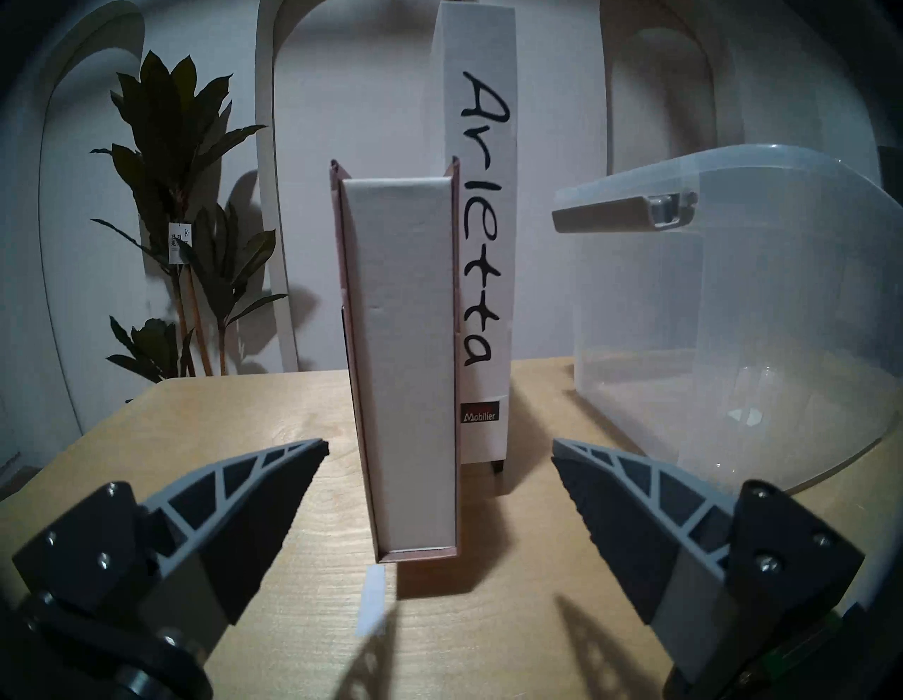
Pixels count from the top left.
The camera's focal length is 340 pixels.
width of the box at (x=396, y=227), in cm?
roughly 4 centimeters
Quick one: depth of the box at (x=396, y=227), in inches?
roughly 4 inches
